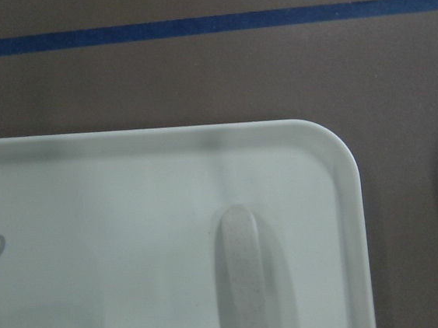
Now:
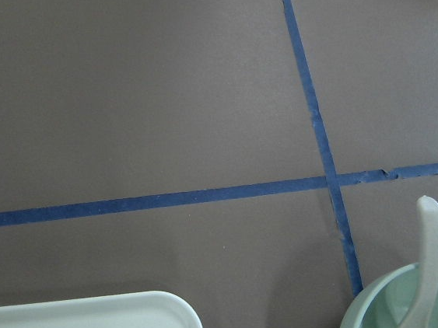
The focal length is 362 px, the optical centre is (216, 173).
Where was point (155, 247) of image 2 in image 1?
[287, 74]
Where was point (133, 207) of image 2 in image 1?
[256, 23]
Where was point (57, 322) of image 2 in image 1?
[173, 158]
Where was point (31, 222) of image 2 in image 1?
[133, 41]
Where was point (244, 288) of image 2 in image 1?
[403, 128]
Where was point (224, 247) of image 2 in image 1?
[376, 76]
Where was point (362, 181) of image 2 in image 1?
out of view
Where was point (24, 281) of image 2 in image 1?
[130, 110]
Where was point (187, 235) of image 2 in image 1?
[327, 59]
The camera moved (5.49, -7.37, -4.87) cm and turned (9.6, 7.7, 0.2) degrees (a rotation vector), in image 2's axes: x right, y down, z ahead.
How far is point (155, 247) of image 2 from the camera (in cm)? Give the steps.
Same point in image 1: (287, 74)
Lens distortion: small
Without the rotation = (287, 74) rotated by (-9.6, -7.7, -0.2) degrees = (236, 138)
Disparity in y = 138 − 247 = -109 px
Pixels from centre = 138 − 173 = -35 px
Depth = (focal length × move down − pixels from centre × move ahead) / disparity = (362 × (-7.37) − (-35) × (-4.87)) / (-109) = (-2667.94 − 170.45) / (-109) = -2838.39 / (-109) = 26.0 cm
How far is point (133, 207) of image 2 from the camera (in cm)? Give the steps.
Same point in image 1: (256, 23)
Lens distortion: small
Without the rotation = (256, 23) rotated by (-9.6, -7.7, -0.2) degrees = (206, 91)
Disparity in y = 91 − 207 = -116 px
Pixels from centre = 91 − 173 = -82 px
Depth = (focal length × move down − pixels from centre × move ahead) / disparity = (362 × (-7.37) − (-82) × (-4.87)) / (-116) = (-2667.94 − 399.34) / (-116) = -3067.28 / (-116) = 26.4 cm
